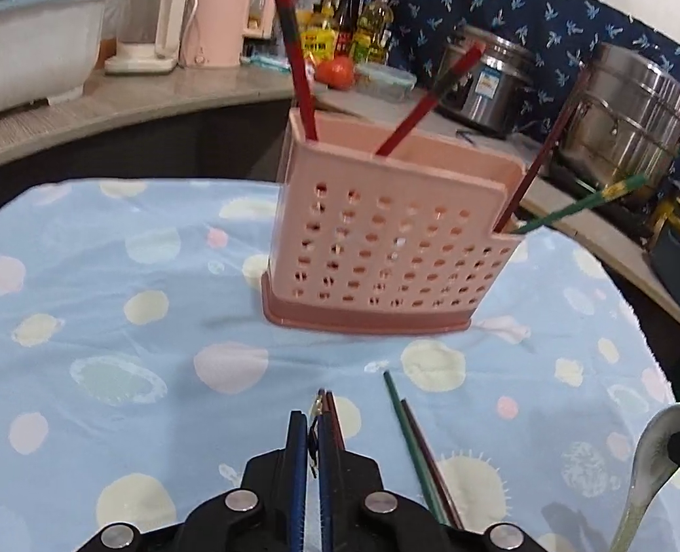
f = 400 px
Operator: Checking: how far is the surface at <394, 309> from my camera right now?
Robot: 0.310 m
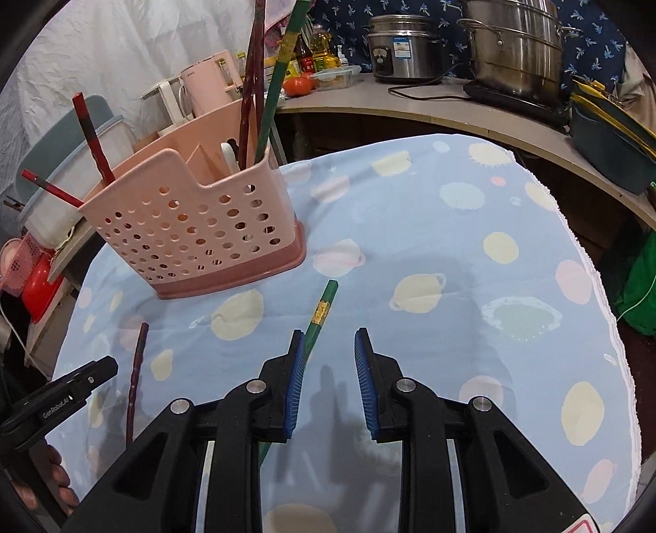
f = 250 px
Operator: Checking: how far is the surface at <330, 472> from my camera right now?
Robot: 0.121 m
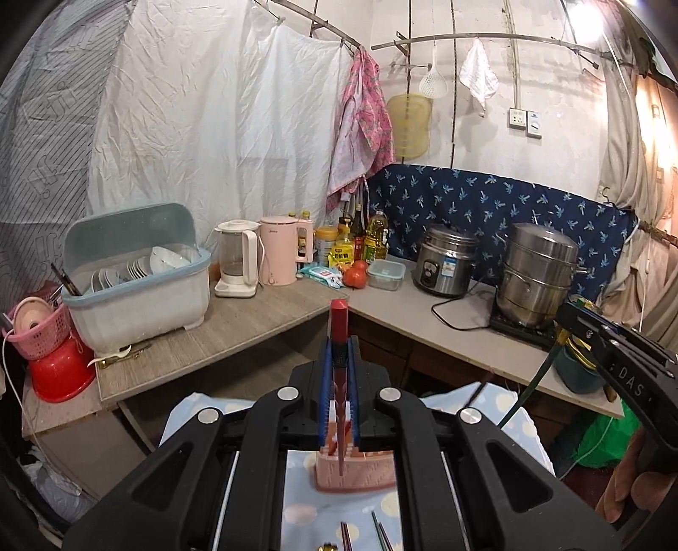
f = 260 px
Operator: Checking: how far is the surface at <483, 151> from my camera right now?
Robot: 1.049 m
